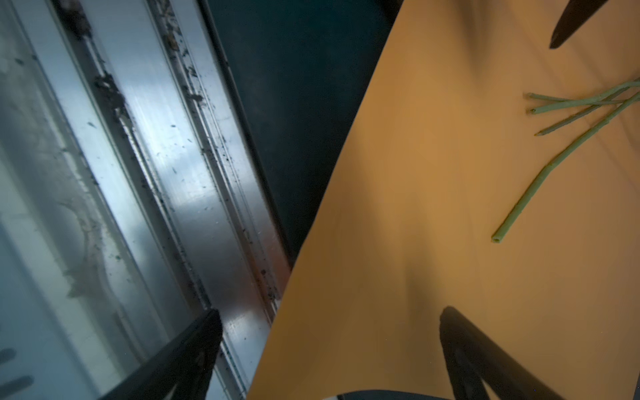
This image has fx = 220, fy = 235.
At what distance from the camera does pixel (484, 26) appear, in centimetres? Round it. Reply in plain English.
=> Looking through the camera, pixel (484, 26) is about 17 cm away.
Can you tell how far pixel (283, 211) is from the camera, in centimetres? Round it. Reply in plain English.
=> The estimated depth of pixel (283, 211) from the camera is 12 cm.
What's the range from the camera to pixel (585, 226), in centimetres? Round it. Reply in plain English.
=> From the viewpoint of this photo, pixel (585, 226) is 23 cm away.
Which is at less depth: pixel (368, 240) or pixel (581, 269)? Reply in plain English.
=> Comparing pixel (368, 240) and pixel (581, 269), the smaller distance from the camera belongs to pixel (368, 240).
